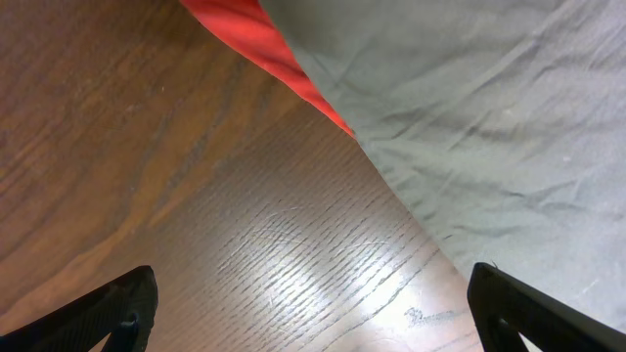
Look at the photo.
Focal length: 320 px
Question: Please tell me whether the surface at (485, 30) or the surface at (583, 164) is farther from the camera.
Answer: The surface at (583, 164).

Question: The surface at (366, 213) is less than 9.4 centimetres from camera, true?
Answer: No.

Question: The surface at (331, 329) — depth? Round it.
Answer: Roughly 25 centimetres.

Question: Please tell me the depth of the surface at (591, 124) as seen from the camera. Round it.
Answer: Roughly 20 centimetres.

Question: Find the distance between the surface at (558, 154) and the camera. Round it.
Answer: Roughly 21 centimetres.

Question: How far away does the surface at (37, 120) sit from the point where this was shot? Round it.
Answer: Roughly 20 centimetres.

